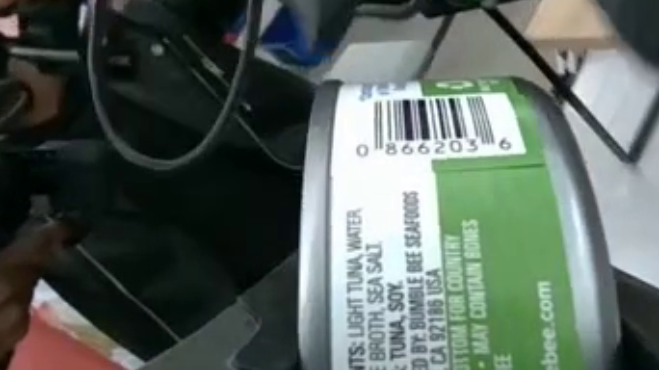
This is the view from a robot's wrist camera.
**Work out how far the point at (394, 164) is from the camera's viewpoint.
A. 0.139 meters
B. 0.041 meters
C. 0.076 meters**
C

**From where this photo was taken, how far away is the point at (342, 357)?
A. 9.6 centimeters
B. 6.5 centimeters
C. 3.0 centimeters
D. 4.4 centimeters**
B

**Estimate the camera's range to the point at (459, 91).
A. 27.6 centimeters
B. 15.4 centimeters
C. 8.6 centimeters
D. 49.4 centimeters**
C

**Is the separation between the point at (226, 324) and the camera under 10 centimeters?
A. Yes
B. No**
A

